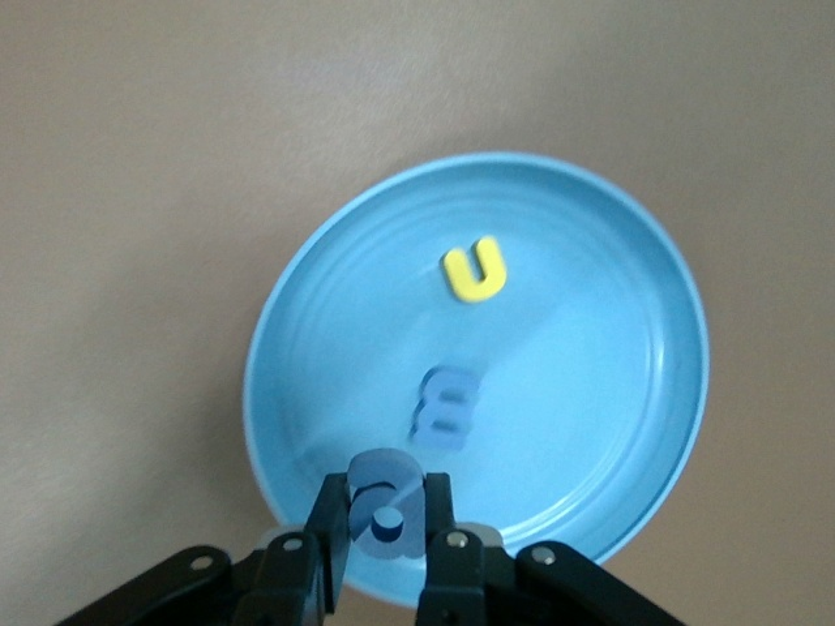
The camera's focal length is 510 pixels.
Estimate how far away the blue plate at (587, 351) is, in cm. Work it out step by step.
Real size: about 18.8 cm
Edge pixels: (259, 318), (705, 378)
Size in pixels = sqrt((705 - 259)^2 + (378 - 318)^2) = 450 px
Depth = focal length * real size / size in pixels = 510 * 18.8 / 450 = 21.3 cm
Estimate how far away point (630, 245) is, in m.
0.210
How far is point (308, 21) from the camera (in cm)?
19.0
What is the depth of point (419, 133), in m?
0.204
